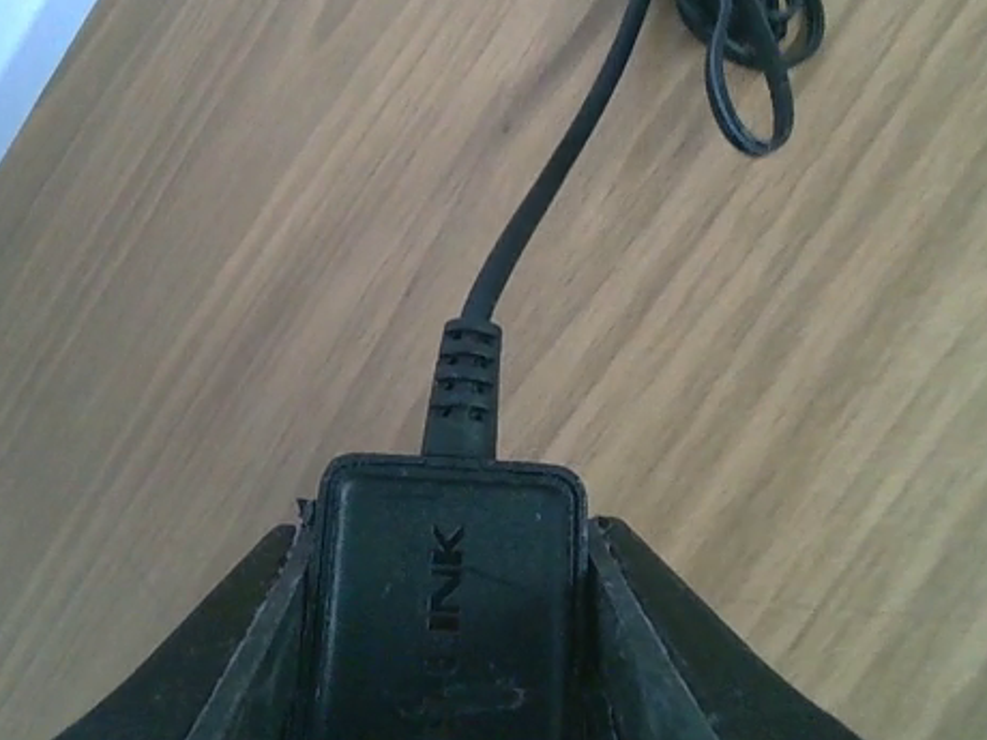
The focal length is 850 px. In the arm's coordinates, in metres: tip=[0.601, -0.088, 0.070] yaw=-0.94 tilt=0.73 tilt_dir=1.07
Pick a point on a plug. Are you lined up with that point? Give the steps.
Plug: pixel (445, 595)
Spot straight below the gripper: (447, 572)
Error right in the image ~ 0.007 m
Error up in the image ~ 0.001 m
Image right, in the arm's axes = (cos(yaw), sin(yaw)) = (cos(-0.94), sin(-0.94)) = (0.590, -0.808)
Image up, in the arm's axes = (-sin(yaw), cos(yaw)) = (0.808, 0.590)
Move = error right * image right + error up * image up = 0.007 * (0.590, -0.808) + 0.001 * (0.808, 0.590) = (0.005, -0.005) m
New position = tip + move = (0.601, -0.088) + (0.005, -0.005) = (0.606, -0.093) m
Distance to move = sqrt(0.005**2 + (-0.005)**2) = 0.007 m
Lined up (within 0.02 m)? 0.007 < 0.02, so yes
